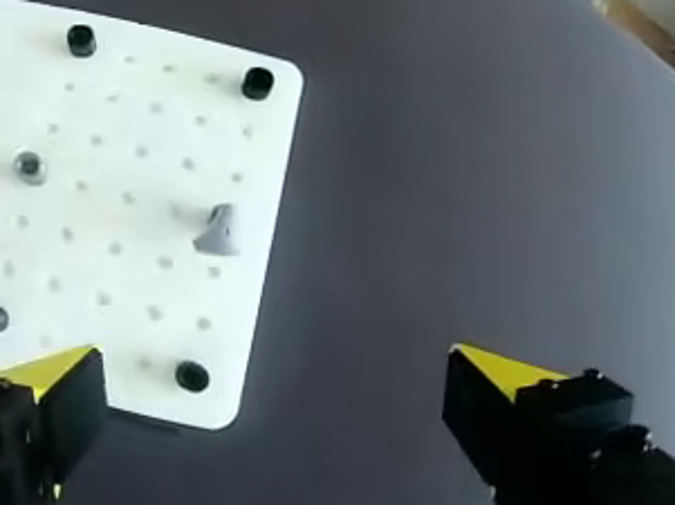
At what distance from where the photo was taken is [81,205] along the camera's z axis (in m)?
0.166

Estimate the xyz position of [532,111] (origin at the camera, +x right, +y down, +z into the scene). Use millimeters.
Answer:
(120, -81, 261)

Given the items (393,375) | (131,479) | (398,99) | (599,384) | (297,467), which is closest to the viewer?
(599,384)

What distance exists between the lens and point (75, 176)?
16.7 cm

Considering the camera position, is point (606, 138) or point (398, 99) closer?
point (398, 99)

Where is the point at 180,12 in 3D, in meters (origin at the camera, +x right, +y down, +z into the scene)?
(-0.073, -0.113, 0.195)

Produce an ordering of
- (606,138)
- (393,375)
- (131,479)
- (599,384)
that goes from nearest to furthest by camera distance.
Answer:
(599,384), (131,479), (393,375), (606,138)

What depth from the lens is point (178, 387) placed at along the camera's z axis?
170mm

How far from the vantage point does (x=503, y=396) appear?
86 mm

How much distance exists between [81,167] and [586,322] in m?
0.274

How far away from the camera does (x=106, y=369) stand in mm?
162

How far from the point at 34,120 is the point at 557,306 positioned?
27.5 cm

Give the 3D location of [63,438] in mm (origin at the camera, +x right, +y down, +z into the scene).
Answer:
(-52, 38, 77)

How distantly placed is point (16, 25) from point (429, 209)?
0.216 metres

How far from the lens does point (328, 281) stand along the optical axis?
201 millimetres

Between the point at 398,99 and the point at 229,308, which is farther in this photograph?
the point at 398,99

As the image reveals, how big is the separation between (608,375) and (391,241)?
17.3 centimetres

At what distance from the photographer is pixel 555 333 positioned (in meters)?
0.242

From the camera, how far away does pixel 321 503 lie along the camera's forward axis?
0.187 m

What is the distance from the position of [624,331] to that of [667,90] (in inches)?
9.31

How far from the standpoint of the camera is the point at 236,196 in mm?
189

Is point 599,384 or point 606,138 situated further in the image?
point 606,138

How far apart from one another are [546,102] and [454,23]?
7.6 cm
